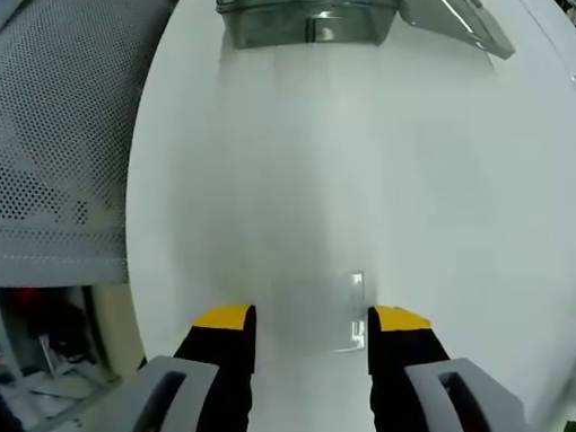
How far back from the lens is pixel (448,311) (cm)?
11.1 cm
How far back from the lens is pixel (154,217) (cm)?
13.3 cm
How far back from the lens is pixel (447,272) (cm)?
11.4 cm
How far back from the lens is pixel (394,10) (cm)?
9.2 cm
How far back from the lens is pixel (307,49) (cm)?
13.5 cm
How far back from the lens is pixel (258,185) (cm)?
12.8 cm
